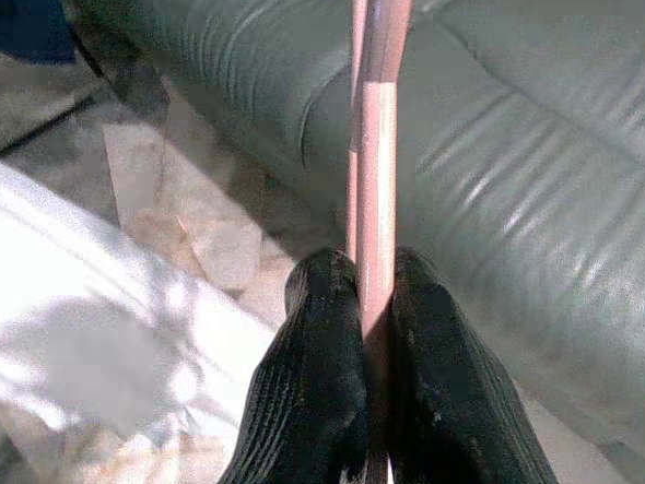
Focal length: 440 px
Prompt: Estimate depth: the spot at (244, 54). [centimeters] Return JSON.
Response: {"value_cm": 56.1}

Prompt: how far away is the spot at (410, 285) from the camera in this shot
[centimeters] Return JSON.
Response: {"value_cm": 7.4}

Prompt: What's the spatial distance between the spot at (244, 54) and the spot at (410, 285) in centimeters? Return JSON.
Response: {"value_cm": 56.0}

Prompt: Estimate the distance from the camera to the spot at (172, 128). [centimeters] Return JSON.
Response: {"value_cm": 102.9}

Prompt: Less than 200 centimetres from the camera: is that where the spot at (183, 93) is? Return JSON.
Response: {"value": true}

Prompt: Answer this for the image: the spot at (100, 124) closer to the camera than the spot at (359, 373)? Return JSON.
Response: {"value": false}

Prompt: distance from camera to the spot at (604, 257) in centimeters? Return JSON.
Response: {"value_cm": 40.3}

